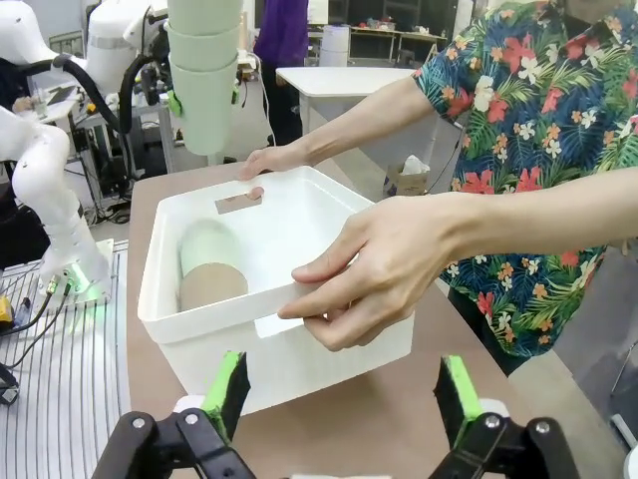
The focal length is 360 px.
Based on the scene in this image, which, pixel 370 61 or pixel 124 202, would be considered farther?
pixel 370 61

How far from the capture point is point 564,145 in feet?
1.33

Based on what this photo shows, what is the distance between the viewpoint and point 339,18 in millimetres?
5223

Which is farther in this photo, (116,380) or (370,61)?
(370,61)

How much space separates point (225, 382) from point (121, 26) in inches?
23.71

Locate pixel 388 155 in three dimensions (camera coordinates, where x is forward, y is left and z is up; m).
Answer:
(3.170, -0.635, 0.886)

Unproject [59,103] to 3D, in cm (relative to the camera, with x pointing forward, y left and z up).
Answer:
(191.2, 186.9, 105.8)

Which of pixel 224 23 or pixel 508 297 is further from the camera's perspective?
pixel 508 297

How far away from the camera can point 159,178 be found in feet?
3.15

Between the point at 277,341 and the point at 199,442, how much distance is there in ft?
0.77

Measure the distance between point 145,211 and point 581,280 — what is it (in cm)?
97.4

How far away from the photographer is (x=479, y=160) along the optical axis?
0.57 meters

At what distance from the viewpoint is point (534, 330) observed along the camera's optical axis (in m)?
0.58

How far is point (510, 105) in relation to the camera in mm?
478

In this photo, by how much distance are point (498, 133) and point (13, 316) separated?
117.7cm

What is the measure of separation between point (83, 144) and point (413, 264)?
2454 millimetres

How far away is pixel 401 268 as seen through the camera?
0.23 m

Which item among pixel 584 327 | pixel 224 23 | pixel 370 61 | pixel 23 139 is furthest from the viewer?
pixel 370 61

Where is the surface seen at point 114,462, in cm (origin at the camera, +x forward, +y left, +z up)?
(6.8, 5.2, -5.3)

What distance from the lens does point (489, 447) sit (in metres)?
0.08

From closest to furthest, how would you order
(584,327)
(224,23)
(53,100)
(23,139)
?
(224,23) → (23,139) → (584,327) → (53,100)

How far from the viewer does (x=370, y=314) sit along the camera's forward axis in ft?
0.78

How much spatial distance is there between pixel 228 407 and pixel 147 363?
50.5cm
